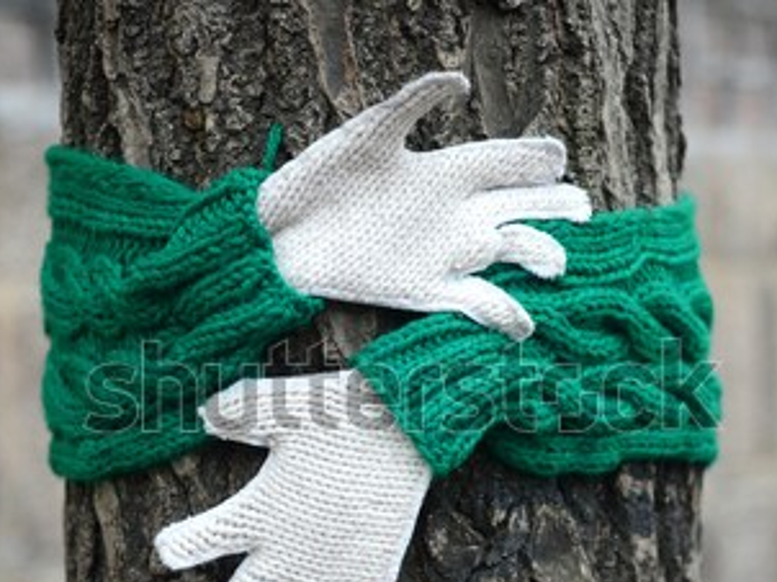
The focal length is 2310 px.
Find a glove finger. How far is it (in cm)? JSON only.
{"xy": [508, 160], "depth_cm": 128.5}
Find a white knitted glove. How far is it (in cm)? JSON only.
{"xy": [418, 212], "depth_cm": 126.9}
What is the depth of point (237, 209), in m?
1.25
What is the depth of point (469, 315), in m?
1.27
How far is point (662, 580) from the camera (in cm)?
137.6
